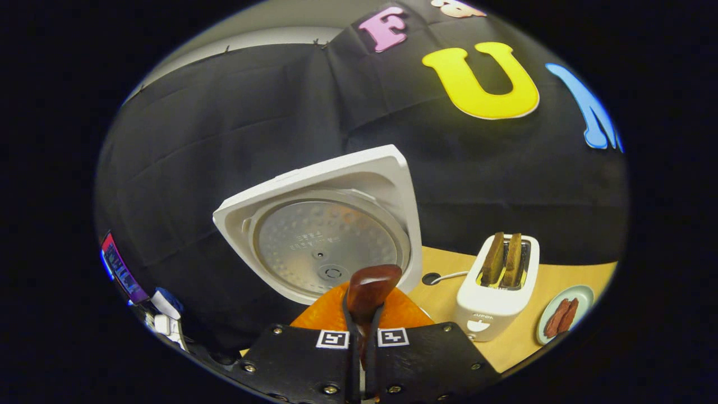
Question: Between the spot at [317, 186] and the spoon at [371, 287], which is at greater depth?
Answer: the spot at [317, 186]

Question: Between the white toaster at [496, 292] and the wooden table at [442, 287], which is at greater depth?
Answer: the wooden table

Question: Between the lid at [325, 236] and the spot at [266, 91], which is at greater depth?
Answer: the spot at [266, 91]

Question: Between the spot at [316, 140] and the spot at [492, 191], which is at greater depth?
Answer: the spot at [316, 140]

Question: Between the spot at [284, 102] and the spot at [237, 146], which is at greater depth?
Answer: the spot at [284, 102]

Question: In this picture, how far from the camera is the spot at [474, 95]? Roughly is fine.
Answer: 0.31 m

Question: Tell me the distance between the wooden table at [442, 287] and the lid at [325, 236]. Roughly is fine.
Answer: 0.39 m

